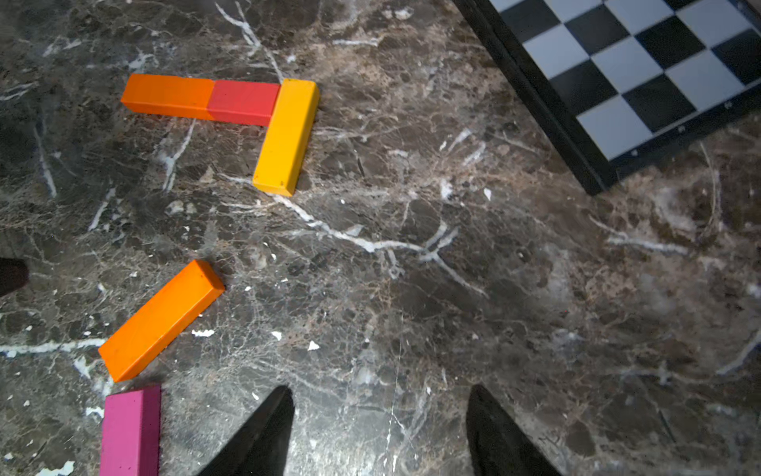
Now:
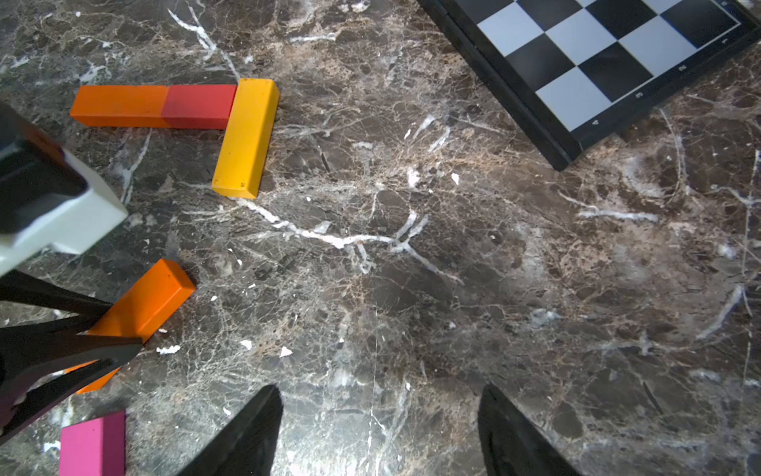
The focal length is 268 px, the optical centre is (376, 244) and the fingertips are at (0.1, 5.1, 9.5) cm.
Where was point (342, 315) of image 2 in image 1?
[369, 316]
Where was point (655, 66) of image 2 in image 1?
[699, 100]
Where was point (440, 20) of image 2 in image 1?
[484, 34]
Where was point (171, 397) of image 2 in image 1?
[204, 378]
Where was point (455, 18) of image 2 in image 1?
[499, 34]
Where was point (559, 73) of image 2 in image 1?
[601, 100]
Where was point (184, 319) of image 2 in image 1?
[219, 306]
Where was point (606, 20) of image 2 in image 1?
[653, 49]
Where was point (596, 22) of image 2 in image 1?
[643, 50]
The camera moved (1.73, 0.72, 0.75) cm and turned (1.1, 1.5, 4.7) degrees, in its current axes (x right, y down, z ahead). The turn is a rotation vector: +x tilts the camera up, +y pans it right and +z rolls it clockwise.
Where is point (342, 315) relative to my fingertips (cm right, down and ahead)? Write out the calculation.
Match in image 1: (369, 316)
Lens distortion: small
Corrected for the turn = (369, 316) rotated by (-1.1, -1.5, -4.7) degrees = (368, 322)
Parallax in x = 368 - 342 = 26 px
Pixels from centre = 368 - 376 = -8 px
Depth = (focal length × move right - pixels from centre × move ahead) / parallax = (268 × 1.73 - (-8) × 0.75) / 26 = (463.64 - (-6)) / 26 = 469.64 / 26 = 18.1 cm
Right of the camera ≈ -2.3 cm
Down from the camera ≈ 4.5 cm
Offset = (right, down, depth) - fingertips = (-2.3, 4.5, 18.1) - (0.1, 5.1, 9.5) = (-2.4, -0.6, 8.6) cm
Would the fingertips close on that exact spot? no
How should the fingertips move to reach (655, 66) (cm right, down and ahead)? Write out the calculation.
Match in image 1: (699, 100)
Lens distortion: small, but non-square pixels can throw off triangulation
Depth ≈ 16.8 cm
Right of the camera ≈ 17.6 cm
Down from the camera ≈ -10.4 cm
Offset = (right, down, depth) - fingertips = (17.6, -10.4, 16.8) - (0.1, 5.1, 9.5) = (17.5, -15.5, 7.3) cm
Would the fingertips close on that exact spot? no
